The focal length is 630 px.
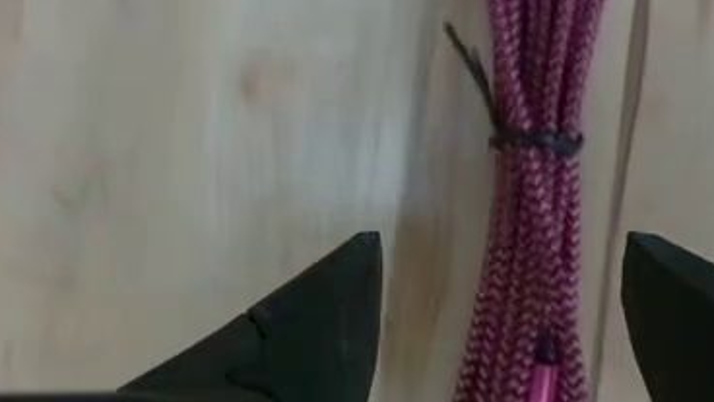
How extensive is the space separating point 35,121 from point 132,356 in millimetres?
55

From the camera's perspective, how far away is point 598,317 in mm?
125

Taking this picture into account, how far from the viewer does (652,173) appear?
0.12m

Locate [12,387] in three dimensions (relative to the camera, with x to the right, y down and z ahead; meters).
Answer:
(-0.073, 0.040, 0.151)

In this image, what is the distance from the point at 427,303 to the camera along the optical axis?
0.13 m

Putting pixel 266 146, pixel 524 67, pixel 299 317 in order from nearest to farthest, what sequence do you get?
pixel 299 317, pixel 524 67, pixel 266 146

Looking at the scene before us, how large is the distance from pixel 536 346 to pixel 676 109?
0.06 m

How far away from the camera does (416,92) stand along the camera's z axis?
0.13 meters

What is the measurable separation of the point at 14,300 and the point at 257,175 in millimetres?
60

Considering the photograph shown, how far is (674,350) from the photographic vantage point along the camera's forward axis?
0.274 ft

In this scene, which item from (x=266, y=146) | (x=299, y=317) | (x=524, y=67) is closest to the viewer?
(x=299, y=317)

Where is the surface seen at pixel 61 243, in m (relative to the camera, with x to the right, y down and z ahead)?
(-0.063, 0.009, 0.148)

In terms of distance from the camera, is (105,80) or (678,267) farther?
(105,80)

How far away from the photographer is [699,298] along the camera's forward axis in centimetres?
7.6

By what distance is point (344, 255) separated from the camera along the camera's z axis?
0.10m

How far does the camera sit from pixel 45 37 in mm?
147

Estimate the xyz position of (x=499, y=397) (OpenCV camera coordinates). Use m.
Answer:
(0.027, 0.036, 0.117)

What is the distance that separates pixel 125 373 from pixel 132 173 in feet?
0.14

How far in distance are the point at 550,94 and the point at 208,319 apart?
0.09 m

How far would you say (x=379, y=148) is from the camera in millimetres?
133

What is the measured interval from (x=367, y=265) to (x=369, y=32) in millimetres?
59
